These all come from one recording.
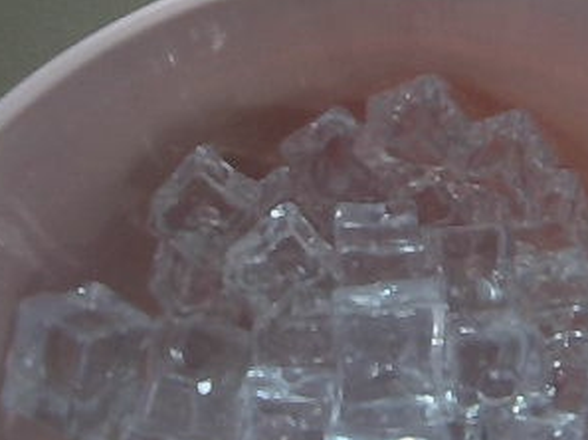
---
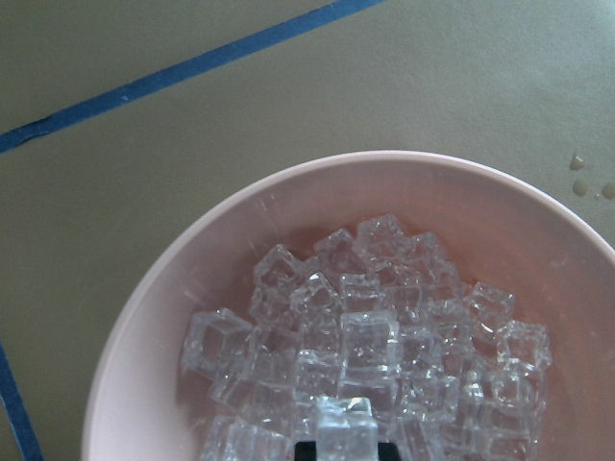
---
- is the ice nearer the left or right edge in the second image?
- left
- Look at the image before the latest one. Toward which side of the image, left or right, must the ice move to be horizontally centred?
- right
